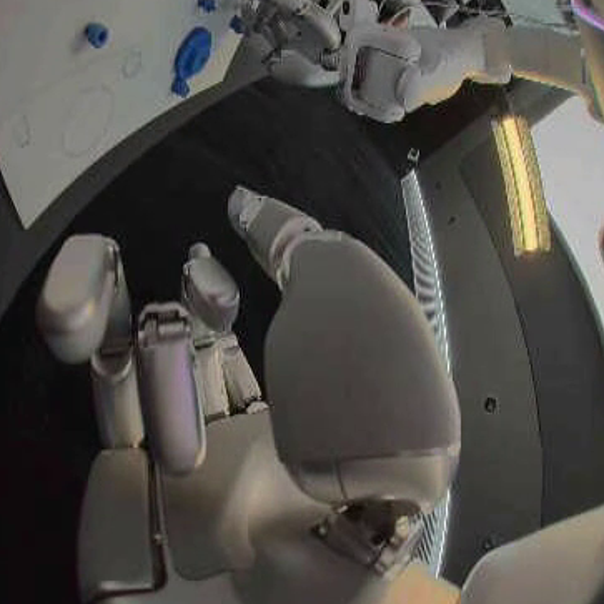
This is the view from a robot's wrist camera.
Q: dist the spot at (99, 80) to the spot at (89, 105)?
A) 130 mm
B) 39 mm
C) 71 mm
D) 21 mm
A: D
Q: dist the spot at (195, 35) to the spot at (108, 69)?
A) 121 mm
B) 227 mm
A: A
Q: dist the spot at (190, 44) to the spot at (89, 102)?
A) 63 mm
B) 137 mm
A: B
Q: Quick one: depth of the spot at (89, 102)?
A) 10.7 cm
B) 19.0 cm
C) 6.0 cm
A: A
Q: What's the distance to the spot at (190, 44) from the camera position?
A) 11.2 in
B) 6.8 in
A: B
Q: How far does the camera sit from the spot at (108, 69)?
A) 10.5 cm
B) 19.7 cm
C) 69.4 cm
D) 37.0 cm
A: A
